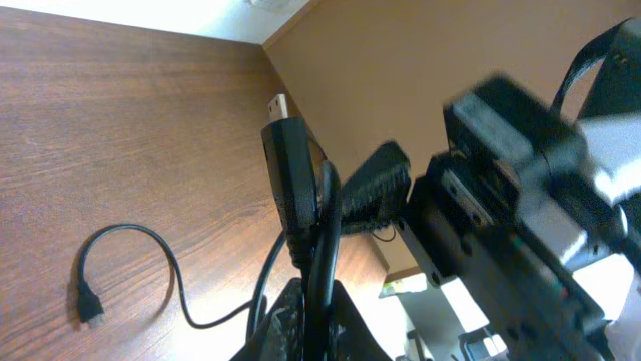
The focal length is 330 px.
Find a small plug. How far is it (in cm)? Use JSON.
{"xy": [87, 306], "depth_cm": 36.5}
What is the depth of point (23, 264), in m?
0.339
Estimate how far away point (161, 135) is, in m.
0.552
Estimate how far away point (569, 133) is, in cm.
9.9
